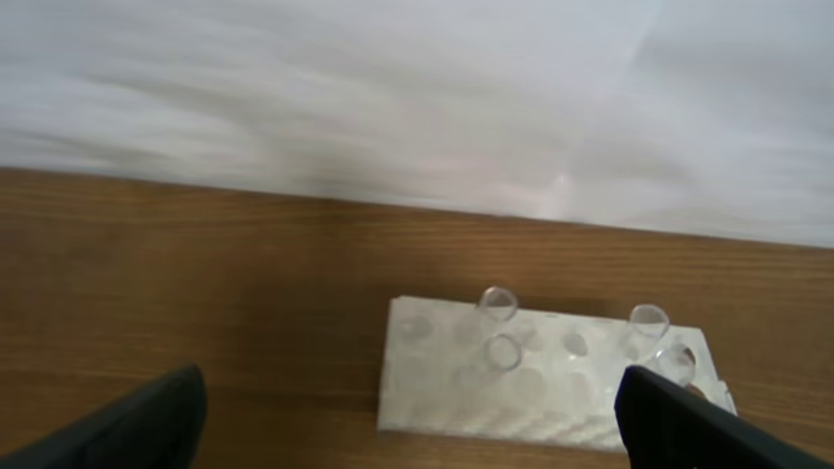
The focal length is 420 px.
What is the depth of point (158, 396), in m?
0.081
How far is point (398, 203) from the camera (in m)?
0.390
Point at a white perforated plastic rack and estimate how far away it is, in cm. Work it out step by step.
Location: (547, 399)
Endpoints: (385, 353), (726, 385)
Span in the image = √((726 − 385)² + (385 − 353)²) = 342 px
Physical span ≈ 18.1 cm
Distance = focal length × physical span ÷ span in the image = 420 × 18.1 ÷ 342 = 22.2 cm
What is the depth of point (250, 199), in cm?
38.1
